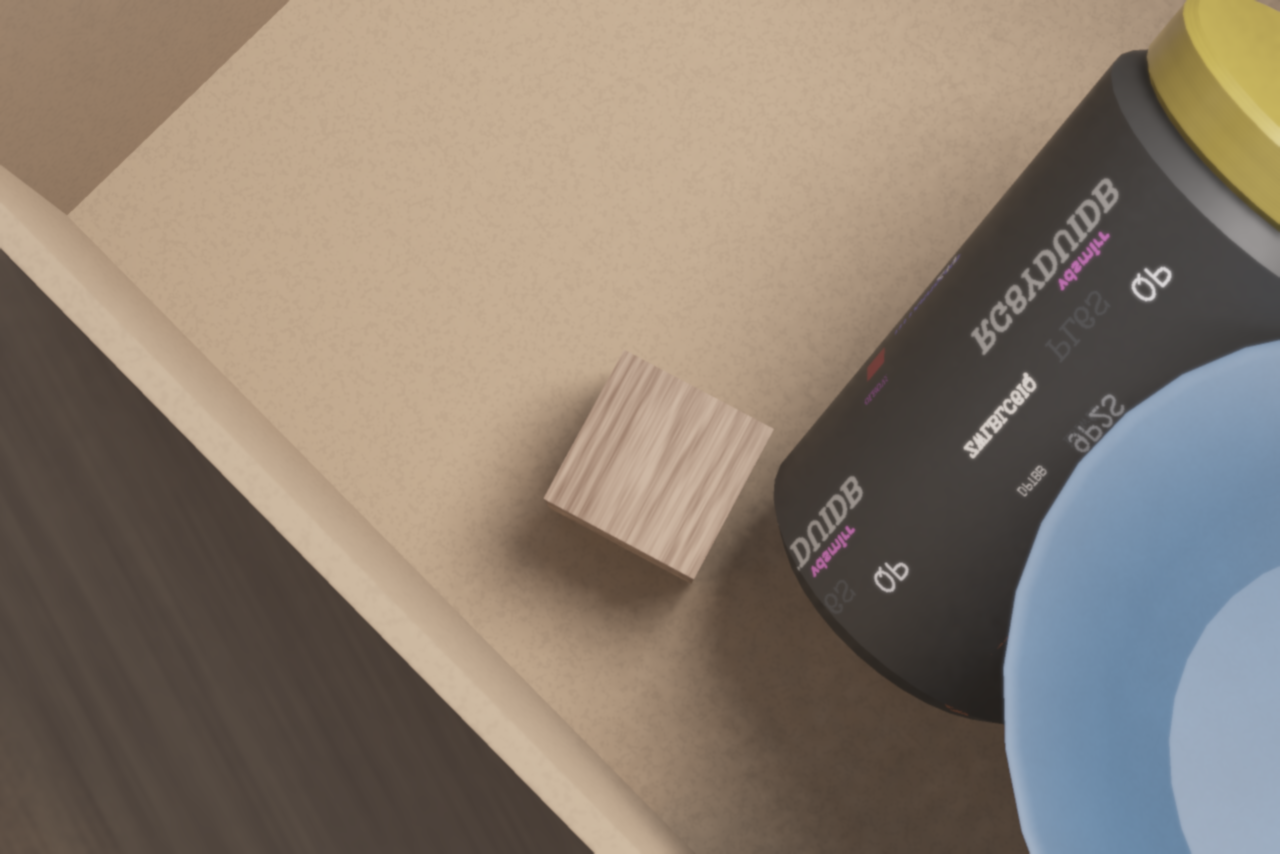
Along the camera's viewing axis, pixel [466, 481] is 62.0 centimeters out.
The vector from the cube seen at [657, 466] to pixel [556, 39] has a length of 11.3 centimeters.
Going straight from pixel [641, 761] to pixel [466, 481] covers 7.7 centimeters.
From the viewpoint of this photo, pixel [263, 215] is 62.6 centimeters away.
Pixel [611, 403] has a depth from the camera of 58.4 centimeters.
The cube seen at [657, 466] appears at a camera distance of 58.3 centimeters.
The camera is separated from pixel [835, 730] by 61.5 centimeters.
